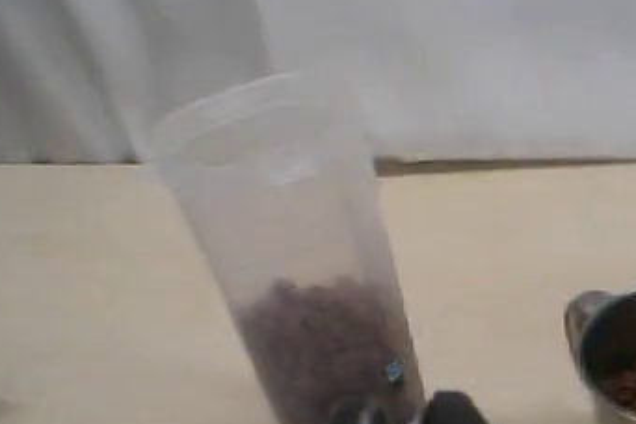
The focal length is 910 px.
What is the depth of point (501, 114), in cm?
62.0
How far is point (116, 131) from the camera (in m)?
0.79
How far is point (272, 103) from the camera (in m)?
0.34
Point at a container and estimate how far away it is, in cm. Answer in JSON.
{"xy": [265, 162], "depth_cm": 30.9}
